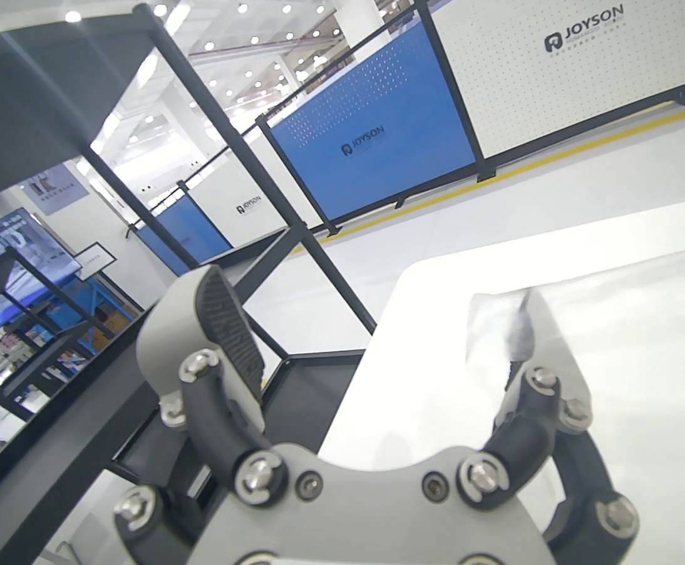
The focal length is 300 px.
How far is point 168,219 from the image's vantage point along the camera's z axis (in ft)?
10.604

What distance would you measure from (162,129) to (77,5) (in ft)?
5.418

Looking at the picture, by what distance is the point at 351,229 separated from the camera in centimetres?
276.0

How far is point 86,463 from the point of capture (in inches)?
10.22

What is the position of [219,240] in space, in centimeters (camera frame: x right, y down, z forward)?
(-128.5, -44.5, 323.4)

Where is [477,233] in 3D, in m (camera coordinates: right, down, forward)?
(0.743, -0.268, 1.582)

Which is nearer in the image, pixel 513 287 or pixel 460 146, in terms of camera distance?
pixel 513 287

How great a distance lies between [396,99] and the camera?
197.7 cm

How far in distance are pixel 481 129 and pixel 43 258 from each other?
11.330 ft

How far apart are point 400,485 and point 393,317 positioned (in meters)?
0.304

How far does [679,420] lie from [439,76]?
2198 mm

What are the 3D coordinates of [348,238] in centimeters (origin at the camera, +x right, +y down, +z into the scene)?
(5.5, -37.7, 259.0)

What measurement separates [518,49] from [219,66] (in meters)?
4.507

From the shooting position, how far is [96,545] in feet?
4.071

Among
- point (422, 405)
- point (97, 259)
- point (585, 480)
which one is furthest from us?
point (97, 259)

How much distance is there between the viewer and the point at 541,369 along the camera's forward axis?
8.3cm

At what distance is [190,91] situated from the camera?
0.408 metres

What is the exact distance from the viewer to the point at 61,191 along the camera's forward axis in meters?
2.898

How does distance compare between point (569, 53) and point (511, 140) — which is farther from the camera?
point (511, 140)

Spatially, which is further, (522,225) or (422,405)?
(522,225)

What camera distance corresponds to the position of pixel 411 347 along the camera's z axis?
0.305 metres

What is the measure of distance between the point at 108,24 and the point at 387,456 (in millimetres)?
533

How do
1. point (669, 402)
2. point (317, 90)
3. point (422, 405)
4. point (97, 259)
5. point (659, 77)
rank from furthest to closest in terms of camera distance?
point (97, 259), point (317, 90), point (659, 77), point (422, 405), point (669, 402)
